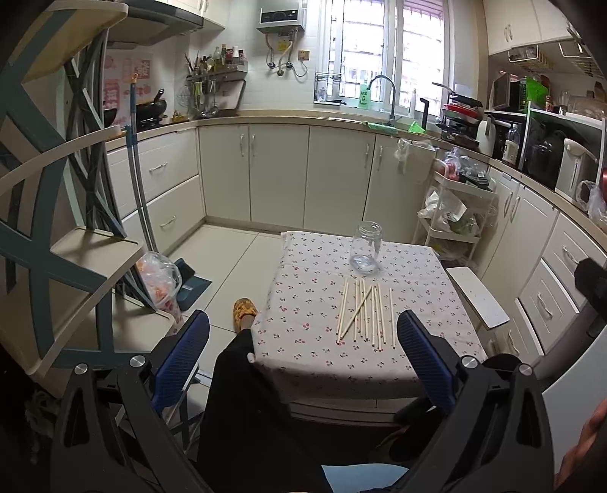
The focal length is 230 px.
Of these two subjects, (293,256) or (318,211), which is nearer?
(293,256)

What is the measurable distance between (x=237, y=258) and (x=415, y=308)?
3.707ft

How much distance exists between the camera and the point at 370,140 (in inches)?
47.28

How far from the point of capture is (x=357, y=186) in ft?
4.471

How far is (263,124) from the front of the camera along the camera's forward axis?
1.280 metres

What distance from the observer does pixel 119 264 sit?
0.808 ft

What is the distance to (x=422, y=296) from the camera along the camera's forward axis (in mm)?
585

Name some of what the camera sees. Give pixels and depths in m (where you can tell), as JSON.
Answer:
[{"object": "cherry-print cloth", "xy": [304, 334], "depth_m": 0.471}, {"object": "empty clear glass jar", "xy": [365, 247]}, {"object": "white stool", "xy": [477, 296], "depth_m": 0.822}]

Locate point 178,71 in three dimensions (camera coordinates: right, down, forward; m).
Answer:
(-1.103, -1.577, 1.429)

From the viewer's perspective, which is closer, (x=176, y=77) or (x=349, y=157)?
(x=349, y=157)

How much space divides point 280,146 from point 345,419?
143.9cm

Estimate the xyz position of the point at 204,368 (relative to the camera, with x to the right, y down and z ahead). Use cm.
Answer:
(-39.3, 49.3, 79.6)

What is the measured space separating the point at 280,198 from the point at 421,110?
4.593ft

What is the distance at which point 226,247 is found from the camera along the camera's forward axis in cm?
152.5

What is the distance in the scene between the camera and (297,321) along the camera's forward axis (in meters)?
0.500

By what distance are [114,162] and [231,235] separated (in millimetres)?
1005

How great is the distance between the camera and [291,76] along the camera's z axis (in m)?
1.519

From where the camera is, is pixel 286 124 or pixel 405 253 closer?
pixel 405 253
